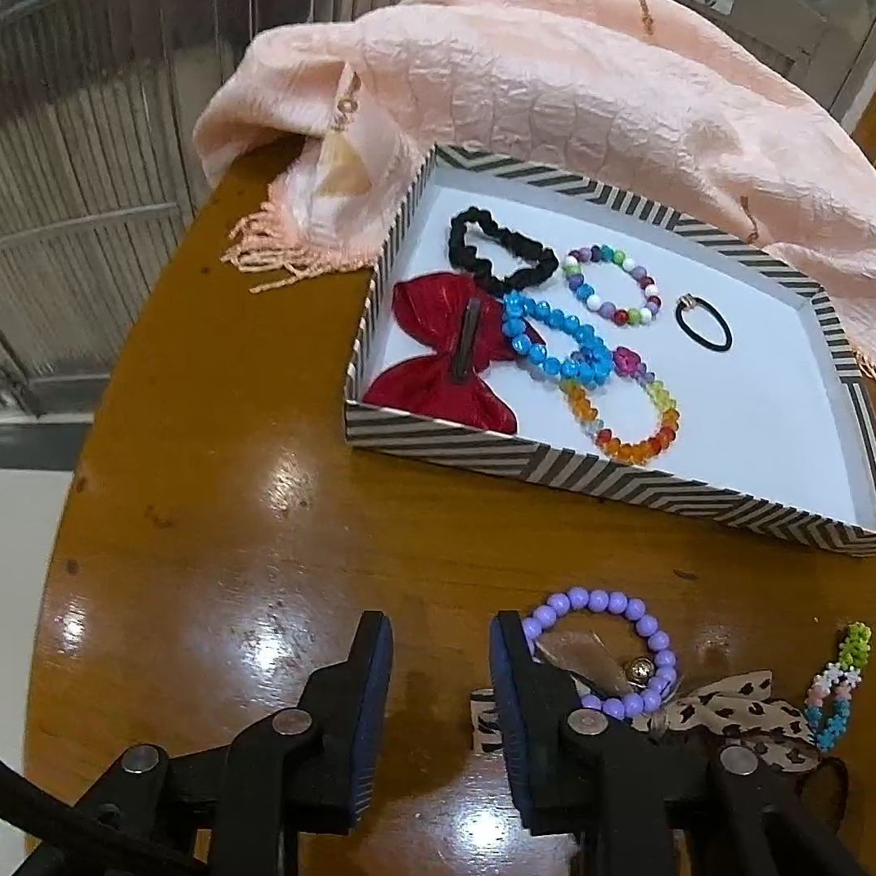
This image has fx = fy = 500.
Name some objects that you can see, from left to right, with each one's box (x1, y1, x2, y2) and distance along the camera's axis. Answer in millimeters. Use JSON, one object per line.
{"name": "red bow hair clip", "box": [364, 272, 519, 434], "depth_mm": 241}
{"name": "black scrunchie", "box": [448, 207, 558, 299], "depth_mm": 261}
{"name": "multicolored bead bracelet", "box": [501, 291, 613, 387], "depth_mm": 251}
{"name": "multicolored bead bracelet", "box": [523, 586, 678, 719], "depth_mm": 174}
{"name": "multicolored bead bracelet", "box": [561, 347, 680, 465], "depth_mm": 255}
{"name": "multicolored bead bracelet", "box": [562, 245, 661, 326], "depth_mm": 272}
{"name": "multicolored bead bracelet", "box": [804, 622, 871, 752], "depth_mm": 202}

